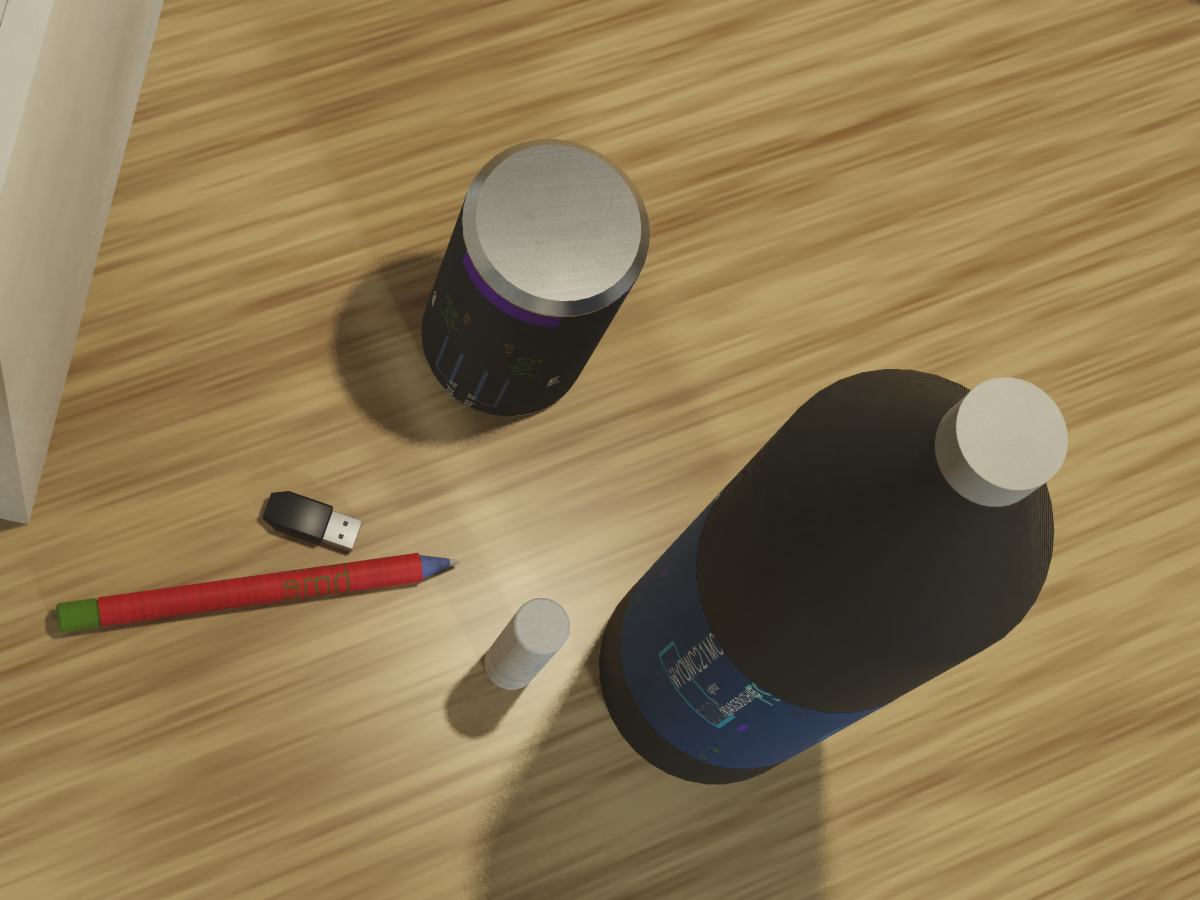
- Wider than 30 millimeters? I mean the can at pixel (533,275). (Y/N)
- Y.
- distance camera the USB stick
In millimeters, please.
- 828 millimeters.
